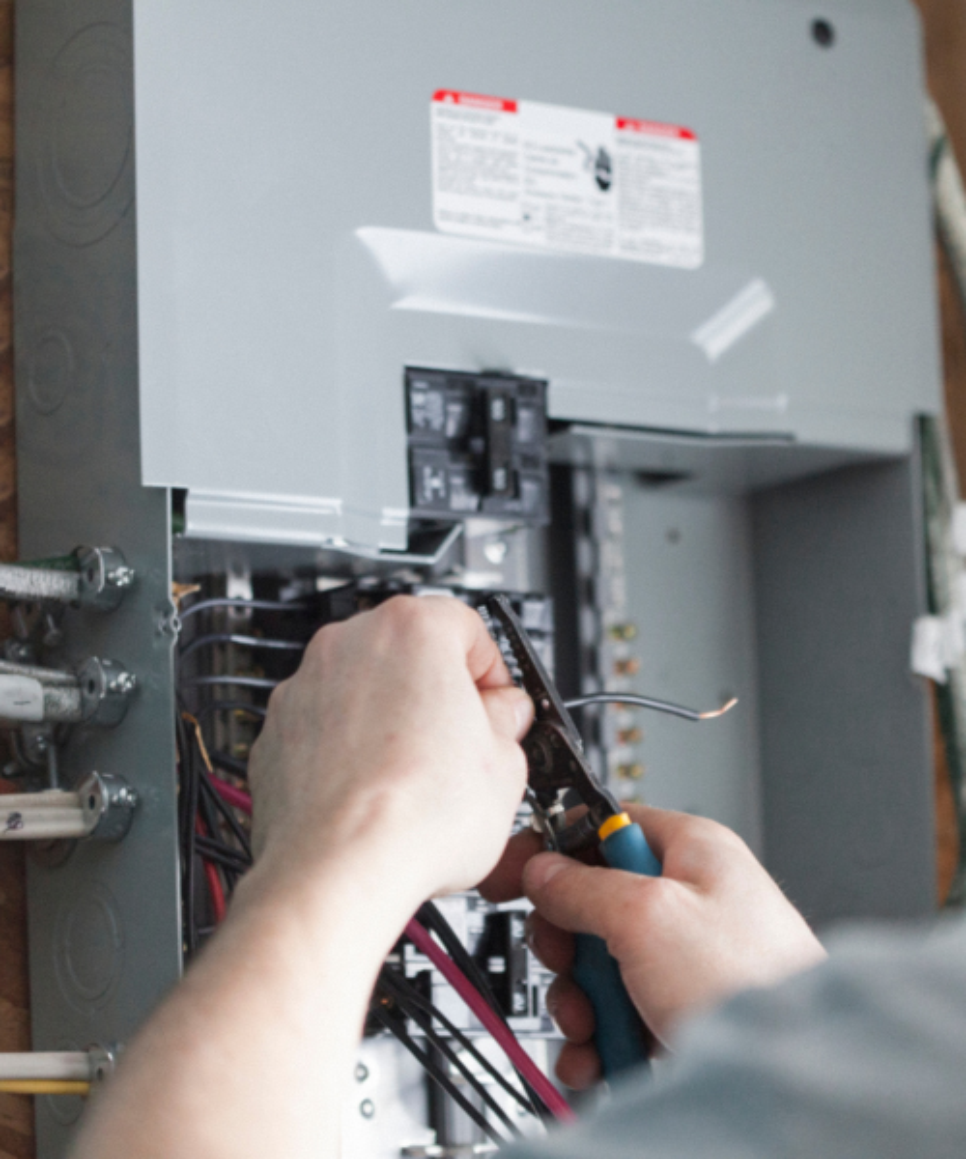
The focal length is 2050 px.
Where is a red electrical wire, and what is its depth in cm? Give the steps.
Pixel: (491, 1022)
Edges: (410, 922), (572, 1121)
Size in the image = √((572 - 410)² + (1121 - 922)²) = 257 px
Physical size ≈ 9.6 cm
Distance from the camera = focal length · physical size / size in the image = 2050 · 9.6 / 257 = 76.6 cm
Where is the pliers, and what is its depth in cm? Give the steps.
Pixel: (580, 835)
Edges: (503, 595), (634, 1063)
Size in the image = √((634 - 503)² + (1063 - 595)²) = 486 px
Physical size ≈ 17.3 cm
Distance from the camera = focal length · physical size / size in the image = 2050 · 17.3 / 486 = 73.0 cm
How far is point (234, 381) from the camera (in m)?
0.81
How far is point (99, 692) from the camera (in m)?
0.79
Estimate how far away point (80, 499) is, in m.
0.84
